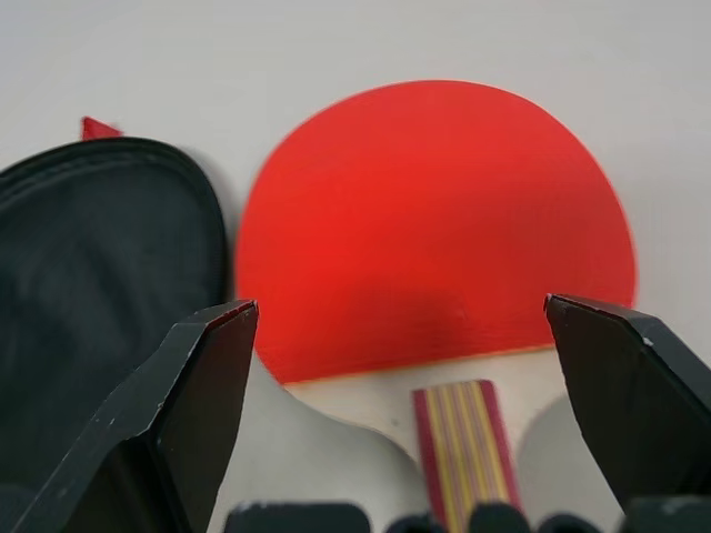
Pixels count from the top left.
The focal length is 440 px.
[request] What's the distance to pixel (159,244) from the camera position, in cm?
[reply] 20.0 cm
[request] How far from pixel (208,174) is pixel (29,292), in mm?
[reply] 99 mm
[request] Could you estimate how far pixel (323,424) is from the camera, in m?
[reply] 0.155 m
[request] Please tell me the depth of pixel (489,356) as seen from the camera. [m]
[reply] 0.141 m
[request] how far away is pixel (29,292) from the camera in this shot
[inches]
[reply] 8.0 in
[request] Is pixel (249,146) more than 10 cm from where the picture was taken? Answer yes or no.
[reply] yes
